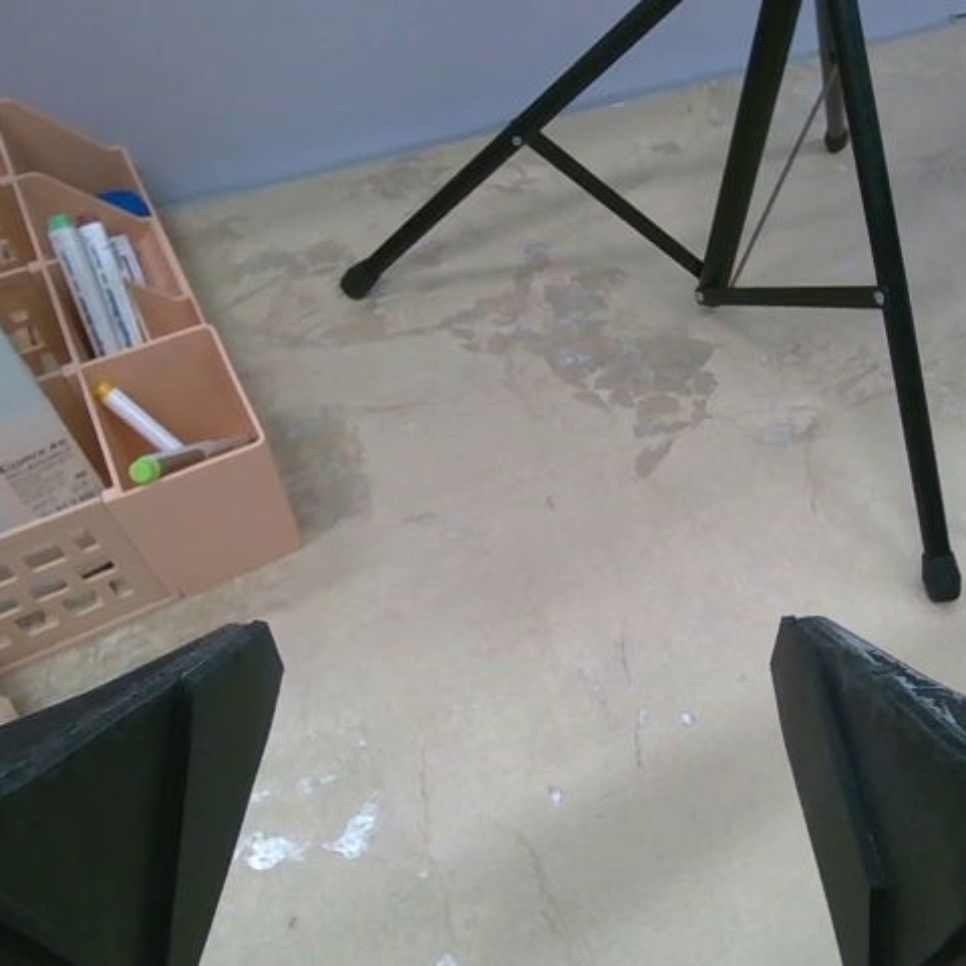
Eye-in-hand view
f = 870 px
(1) To get my fingers lined up with the organizer near column 29, row 592, which way and how far do I move sideways?
Solution: Left: 9.0 in.
(2) What is the remaining forward travel for the fingers to reach the organizer near column 29, row 592?
Solution: 5.4 in.
